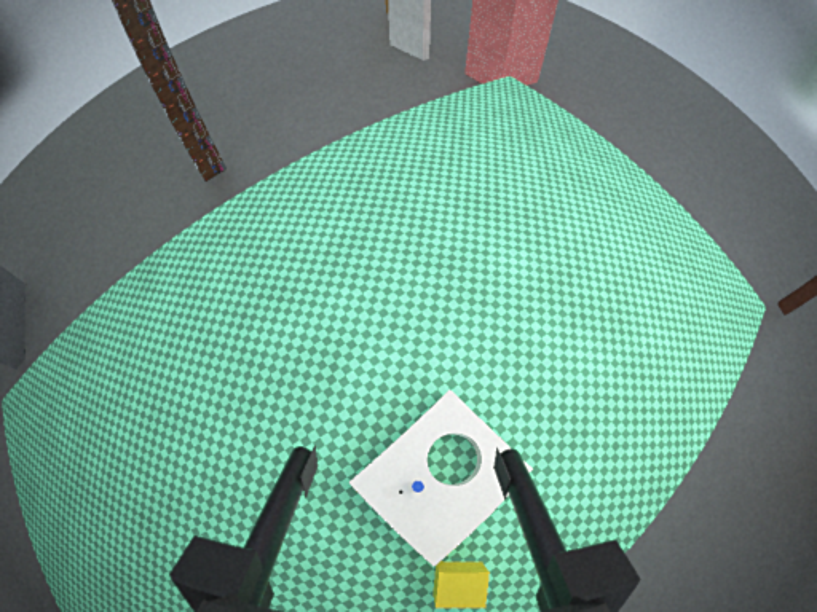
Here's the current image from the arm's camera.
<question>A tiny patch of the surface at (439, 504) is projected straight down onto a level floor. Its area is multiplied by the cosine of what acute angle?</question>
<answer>approx. 0 degrees</answer>
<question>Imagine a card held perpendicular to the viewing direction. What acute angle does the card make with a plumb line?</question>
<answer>approx. 65 degrees</answer>
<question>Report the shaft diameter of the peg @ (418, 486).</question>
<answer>approx. 0.5 inches</answer>
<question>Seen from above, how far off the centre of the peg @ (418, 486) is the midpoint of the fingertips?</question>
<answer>approx. 1.2 inches</answer>
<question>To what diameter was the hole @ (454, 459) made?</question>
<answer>approx. 2.2 inches</answer>
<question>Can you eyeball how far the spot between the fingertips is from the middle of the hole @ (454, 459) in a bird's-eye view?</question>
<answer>approx. 1.8 inches</answer>
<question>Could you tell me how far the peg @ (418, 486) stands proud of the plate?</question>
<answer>approx. 0.5 inches</answer>
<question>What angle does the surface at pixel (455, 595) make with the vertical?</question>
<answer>approx. 90 degrees</answer>
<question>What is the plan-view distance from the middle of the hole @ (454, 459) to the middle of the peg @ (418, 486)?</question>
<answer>approx. 1.8 inches</answer>
